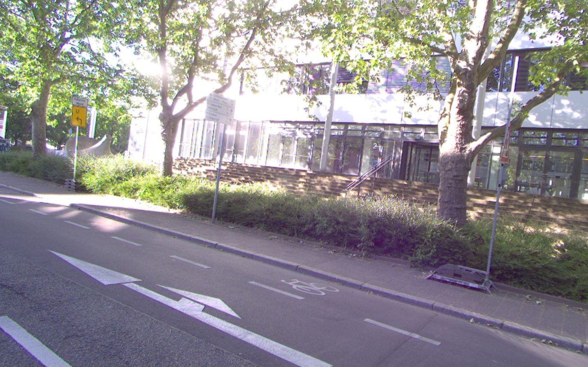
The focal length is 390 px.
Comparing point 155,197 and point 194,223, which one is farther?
point 155,197

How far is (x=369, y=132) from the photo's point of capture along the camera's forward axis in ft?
79.5

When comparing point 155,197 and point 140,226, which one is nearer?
point 140,226

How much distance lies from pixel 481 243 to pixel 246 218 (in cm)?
613

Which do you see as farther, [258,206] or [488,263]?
[258,206]

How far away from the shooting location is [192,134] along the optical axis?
1310 inches

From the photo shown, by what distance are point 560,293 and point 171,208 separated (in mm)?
10957

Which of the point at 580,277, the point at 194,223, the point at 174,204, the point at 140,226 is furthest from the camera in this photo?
the point at 174,204

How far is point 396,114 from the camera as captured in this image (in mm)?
22203

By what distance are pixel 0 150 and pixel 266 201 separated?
2092cm

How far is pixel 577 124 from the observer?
55.3 feet

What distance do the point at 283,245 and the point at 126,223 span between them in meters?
4.36

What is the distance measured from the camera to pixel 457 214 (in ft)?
27.1

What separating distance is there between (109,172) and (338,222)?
31.7 ft

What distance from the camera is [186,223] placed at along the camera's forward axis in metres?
11.2

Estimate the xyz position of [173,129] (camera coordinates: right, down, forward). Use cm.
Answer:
(-435, -191, 1489)

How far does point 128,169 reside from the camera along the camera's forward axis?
15925 millimetres

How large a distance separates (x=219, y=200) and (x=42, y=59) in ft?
45.9

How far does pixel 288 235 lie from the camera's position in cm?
1030

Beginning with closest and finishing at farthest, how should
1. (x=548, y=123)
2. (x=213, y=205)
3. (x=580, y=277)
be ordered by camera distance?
(x=580, y=277), (x=213, y=205), (x=548, y=123)

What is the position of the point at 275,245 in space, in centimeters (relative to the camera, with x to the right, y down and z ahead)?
(-41, 140, 933)

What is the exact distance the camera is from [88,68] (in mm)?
21985

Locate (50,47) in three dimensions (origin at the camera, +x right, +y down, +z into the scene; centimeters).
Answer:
(-1001, -540, 1743)
